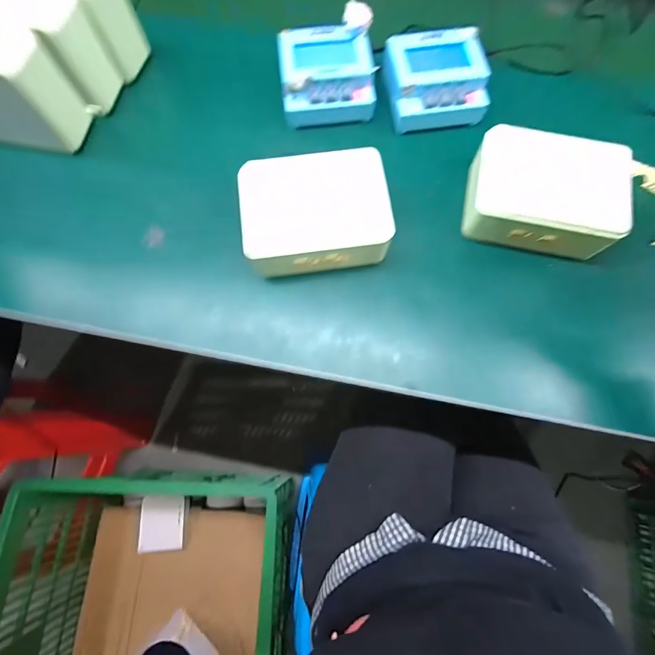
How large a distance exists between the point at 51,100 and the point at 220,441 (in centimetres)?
87.1

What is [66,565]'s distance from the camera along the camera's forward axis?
0.741m

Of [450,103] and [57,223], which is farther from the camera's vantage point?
[57,223]

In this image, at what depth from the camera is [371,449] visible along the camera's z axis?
18.06 inches

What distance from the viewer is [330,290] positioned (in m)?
0.374

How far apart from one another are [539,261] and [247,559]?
84.6 cm

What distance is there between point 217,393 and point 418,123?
87.4cm

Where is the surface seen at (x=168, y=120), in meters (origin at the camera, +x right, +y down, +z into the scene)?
(-0.206, -0.268, 0.462)

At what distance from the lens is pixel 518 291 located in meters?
0.404

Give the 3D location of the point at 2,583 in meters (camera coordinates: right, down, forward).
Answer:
(-0.548, 0.431, 0.600)

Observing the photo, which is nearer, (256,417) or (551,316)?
(551,316)

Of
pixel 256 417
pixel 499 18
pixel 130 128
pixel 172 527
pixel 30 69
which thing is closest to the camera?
pixel 30 69

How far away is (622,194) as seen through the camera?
0.339 meters

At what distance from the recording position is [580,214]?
0.345 metres

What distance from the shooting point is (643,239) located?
0.378 m

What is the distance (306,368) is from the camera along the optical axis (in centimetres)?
35.6

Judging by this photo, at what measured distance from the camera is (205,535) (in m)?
0.805

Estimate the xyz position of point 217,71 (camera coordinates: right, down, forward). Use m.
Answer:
(-0.144, -0.336, 0.468)

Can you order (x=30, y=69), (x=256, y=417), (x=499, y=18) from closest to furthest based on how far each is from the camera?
(x=30, y=69)
(x=499, y=18)
(x=256, y=417)

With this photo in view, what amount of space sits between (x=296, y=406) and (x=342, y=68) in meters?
0.841

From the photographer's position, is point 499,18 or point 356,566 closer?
point 356,566

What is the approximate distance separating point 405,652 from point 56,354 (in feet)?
4.267

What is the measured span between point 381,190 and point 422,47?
0.656 ft
